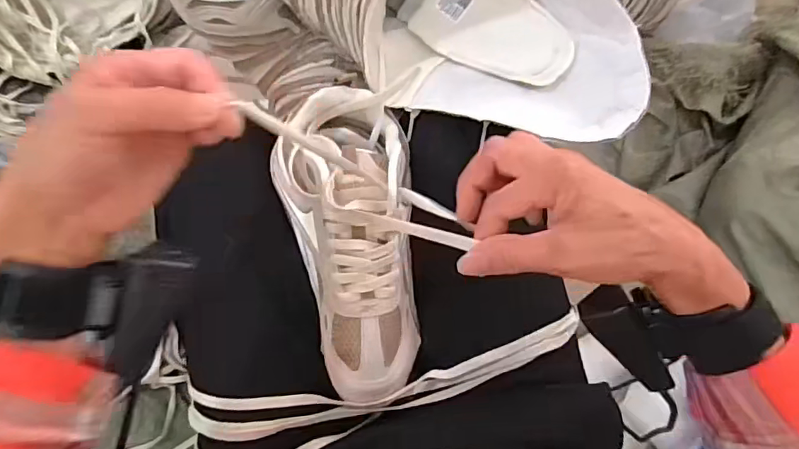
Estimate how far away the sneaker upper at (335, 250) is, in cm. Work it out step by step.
Endpoints: (333, 86), (357, 403)
Actual size ≈ 25.0 cm
Size in the image = √((357 − 333)² + (403 − 86)²) = 318 px
Focal length ≈ 520 px
Depth = focal length × actual size ÷ size in the image = 520 × 25.0 ÷ 318 = 40.9 cm
